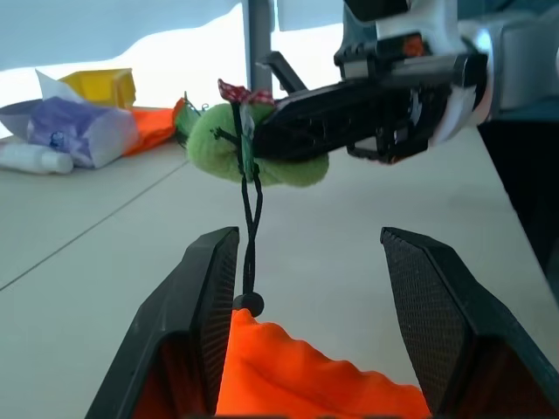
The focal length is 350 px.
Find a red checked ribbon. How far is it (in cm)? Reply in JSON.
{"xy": [233, 93], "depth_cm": 15.0}
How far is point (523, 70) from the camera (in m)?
0.202
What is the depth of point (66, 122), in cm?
48.1
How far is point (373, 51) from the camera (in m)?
0.168
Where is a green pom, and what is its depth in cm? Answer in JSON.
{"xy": [212, 154], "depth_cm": 16.0}
